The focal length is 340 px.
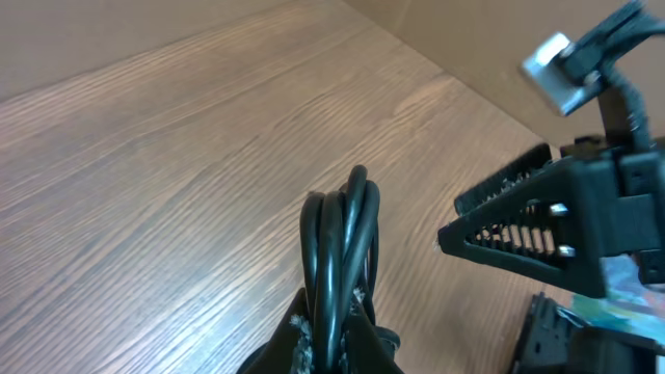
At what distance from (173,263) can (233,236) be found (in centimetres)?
7.7

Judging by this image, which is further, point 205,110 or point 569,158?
point 205,110

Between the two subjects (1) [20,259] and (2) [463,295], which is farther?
(2) [463,295]

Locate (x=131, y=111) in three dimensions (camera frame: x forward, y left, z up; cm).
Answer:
(50.5, 30.4, 11.4)

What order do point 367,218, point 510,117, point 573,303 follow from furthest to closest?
point 510,117, point 573,303, point 367,218

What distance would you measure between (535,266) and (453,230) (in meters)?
0.045

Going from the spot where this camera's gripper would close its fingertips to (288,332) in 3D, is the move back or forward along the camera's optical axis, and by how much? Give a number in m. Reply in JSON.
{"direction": "back", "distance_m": 0.027}

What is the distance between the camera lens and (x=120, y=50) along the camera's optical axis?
0.544 m

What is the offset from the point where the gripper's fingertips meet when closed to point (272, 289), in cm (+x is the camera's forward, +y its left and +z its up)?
(32.0, 7.4, -9.2)

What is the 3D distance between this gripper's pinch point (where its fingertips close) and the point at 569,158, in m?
0.151

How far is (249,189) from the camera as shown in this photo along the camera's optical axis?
1.593 ft

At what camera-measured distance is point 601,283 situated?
0.160m

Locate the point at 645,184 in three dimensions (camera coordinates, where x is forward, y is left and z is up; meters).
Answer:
(0.151, -0.141, 0.001)

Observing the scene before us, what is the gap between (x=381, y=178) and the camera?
1.858ft

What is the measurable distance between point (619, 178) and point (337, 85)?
569mm

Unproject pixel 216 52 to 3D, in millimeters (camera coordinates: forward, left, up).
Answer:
(630, 219, 253)

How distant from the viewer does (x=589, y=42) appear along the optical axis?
17.4cm

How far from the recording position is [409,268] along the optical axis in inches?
19.06

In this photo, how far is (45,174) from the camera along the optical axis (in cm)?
41.8

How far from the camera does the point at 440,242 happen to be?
0.675 ft

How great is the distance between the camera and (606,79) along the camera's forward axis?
174 millimetres

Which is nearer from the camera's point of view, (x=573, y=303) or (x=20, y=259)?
(x=20, y=259)

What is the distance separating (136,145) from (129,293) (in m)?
0.211

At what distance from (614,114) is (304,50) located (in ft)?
2.041

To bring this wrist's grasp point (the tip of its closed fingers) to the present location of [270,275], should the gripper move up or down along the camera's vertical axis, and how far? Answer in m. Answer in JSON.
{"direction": "down", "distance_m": 0.077}

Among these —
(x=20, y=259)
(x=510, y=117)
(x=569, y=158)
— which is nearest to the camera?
(x=569, y=158)

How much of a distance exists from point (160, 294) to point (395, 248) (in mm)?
311
